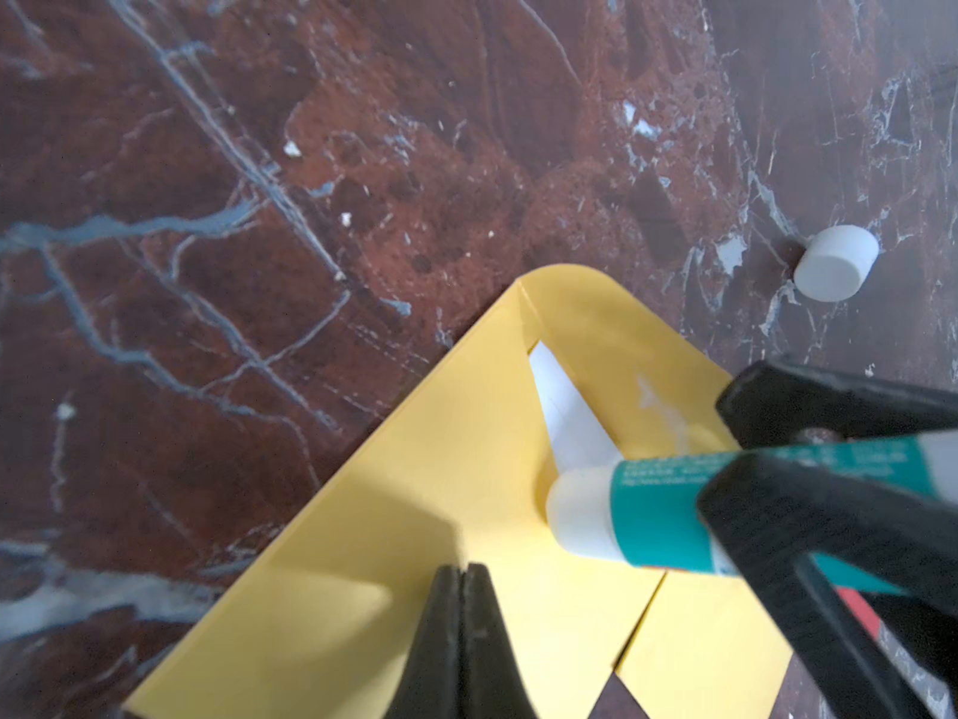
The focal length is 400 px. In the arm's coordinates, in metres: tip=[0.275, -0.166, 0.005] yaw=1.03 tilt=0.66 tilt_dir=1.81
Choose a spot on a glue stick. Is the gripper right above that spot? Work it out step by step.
Glue stick: at (634, 517)
Spot straight below the gripper: (450, 575)
Gap right in the picture ≈ 0.031 m
Gap up in the picture ≈ 0.017 m
Picture right, in the arm's axes = (cos(yaw), sin(yaw)) = (cos(1.03), sin(1.03)) = (0.515, 0.857)
Picture up, in the arm's axes = (-sin(yaw), cos(yaw)) = (-0.857, 0.515)
Move = gap right · picture right + gap up · picture up = 0.031 · (0.515, 0.857) + 0.017 · (-0.857, 0.515) = (0.001, 0.035) m
Target = tip + move = (0.275, -0.166) + (0.001, 0.035) = (0.276, -0.131) m
Length of the move = √(0.001² + 0.035²) = 0.035 m
Lined up (within 0.02 m)? 0.035 ≥ 0.02, so no
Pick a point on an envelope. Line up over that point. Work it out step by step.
Envelope: at (417, 498)
Spot straight below the gripper: (450, 575)
Gap right in the picture ≈ -0.010 m
Gap up in the picture ≈ 0.020 m
Picture right, in the arm's axes = (cos(yaw), sin(yaw)) = (cos(1.03), sin(1.03)) = (0.515, 0.857)
Picture up, in the arm's axes = (-sin(yaw), cos(yaw)) = (-0.857, 0.515)
Move = gap right · picture right + gap up · picture up = -0.010 · (0.515, 0.857) + 0.020 · (-0.857, 0.515) = (-0.022, 0.002) m
Target = tip + move = (0.275, -0.166) + (-0.022, 0.002) = (0.253, -0.164) m
Length of the move = √((-0.022)² + 0.002²) = 0.022 m
Lined up already (within 0.02 m)? 0.022 ≥ 0.02, so no
